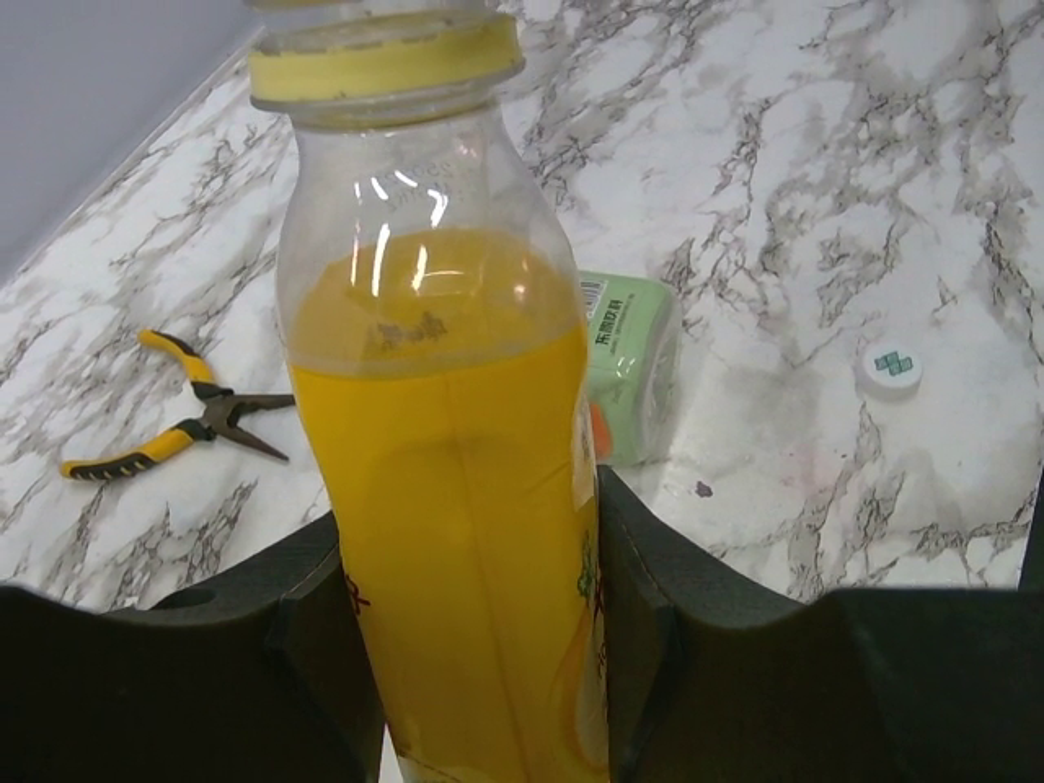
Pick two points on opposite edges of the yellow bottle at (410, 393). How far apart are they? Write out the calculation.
Physical span ≈ 3.9 cm
Edges: (298, 408), (587, 371)
Apparent span = sqrt((587 - 298)^2 + (408 - 371)^2) = 291 px
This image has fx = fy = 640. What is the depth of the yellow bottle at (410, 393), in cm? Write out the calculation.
Distance = focal length * physical span / apparent span = 640 * 3.9 / 291 = 8.6 cm
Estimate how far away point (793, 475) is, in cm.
32.3
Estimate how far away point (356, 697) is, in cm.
9.2
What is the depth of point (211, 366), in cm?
43.2
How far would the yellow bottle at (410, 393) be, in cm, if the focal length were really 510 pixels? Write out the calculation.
Distance = focal length * physical span / apparent span = 510 * 3.9 / 291 = 6.8 cm
